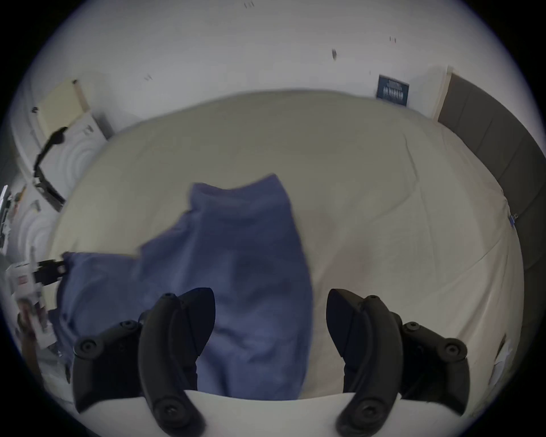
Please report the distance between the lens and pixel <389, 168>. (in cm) Estimated at 20.4 centimeters.
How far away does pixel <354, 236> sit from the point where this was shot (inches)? It's about 6.2 inches away.
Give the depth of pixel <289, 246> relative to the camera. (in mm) Roughly 163 millimeters.
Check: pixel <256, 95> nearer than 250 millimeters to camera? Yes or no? no
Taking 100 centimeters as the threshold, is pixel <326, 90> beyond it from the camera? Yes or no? no
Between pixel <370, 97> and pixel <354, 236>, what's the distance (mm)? Just about 596 millimeters.
